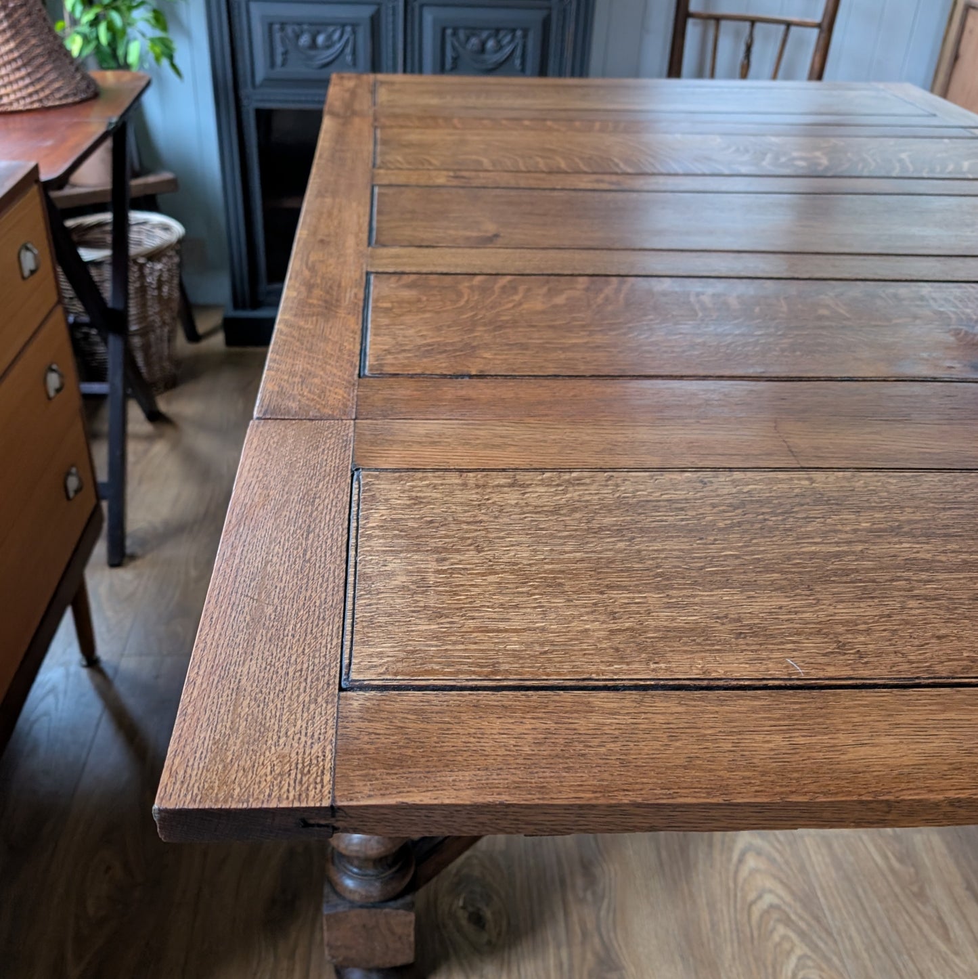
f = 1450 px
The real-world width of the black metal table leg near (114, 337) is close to 3 centimetres.
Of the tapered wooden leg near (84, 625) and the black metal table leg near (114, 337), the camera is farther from the black metal table leg.
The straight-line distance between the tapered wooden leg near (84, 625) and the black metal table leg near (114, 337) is 53 centimetres.
